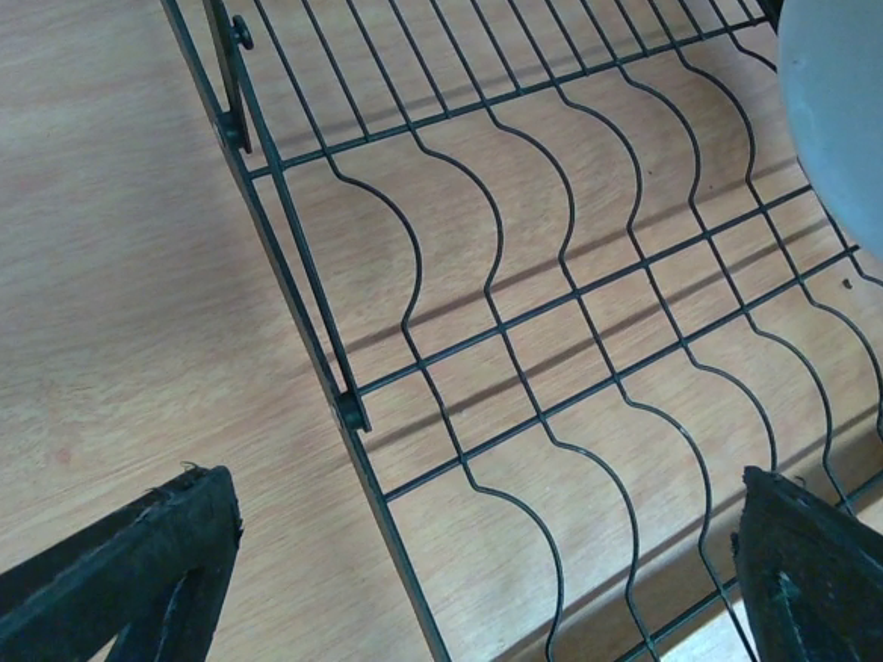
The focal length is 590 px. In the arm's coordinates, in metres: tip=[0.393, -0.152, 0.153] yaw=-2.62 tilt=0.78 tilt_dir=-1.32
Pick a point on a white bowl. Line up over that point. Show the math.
White bowl: at (874, 8)
Going straight down, the gripper lands at: (392, 485)
Offset right in the image ≈ 0.123 m
Offset up in the image ≈ 0.140 m
Image right, in the arm's axes = (cos(yaw), sin(yaw)) = (cos(-2.62), sin(-2.62)) = (-0.867, -0.498)
Image up, in the arm's axes = (-sin(yaw), cos(yaw)) = (0.498, -0.867)
Move = offset right * image right + offset up * image up = 0.123 * (-0.867, -0.498) + 0.140 * (0.498, -0.867) = (-0.037, -0.183) m
New position = tip + move = (0.393, -0.152) + (-0.037, -0.183) = (0.356, -0.335) m
Length of the move = sqrt((-0.037)^2 + (-0.183)^2) = 0.187 m
Lined up before the move (within 0.02 m)? 0.187 >= 0.02, so no
